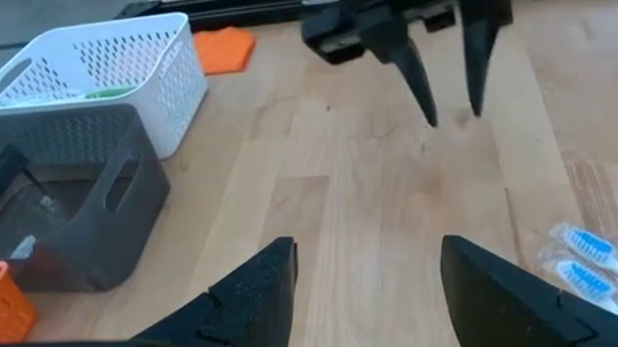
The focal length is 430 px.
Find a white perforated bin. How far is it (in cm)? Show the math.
Pixel: (87, 59)
Endpoints: (22, 50), (202, 93)
Apparent size = √((202 - 22)² + (93 - 50)²) = 185 px
Physical size ≈ 20.7 cm
Distance from the camera = focal length · physical size / apparent size = 430 · 20.7 / 185 = 48.1 cm
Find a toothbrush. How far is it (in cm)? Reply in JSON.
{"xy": [584, 242], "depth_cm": 28.2}
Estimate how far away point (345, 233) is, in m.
0.328
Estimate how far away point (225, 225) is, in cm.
35.5
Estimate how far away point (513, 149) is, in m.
0.353
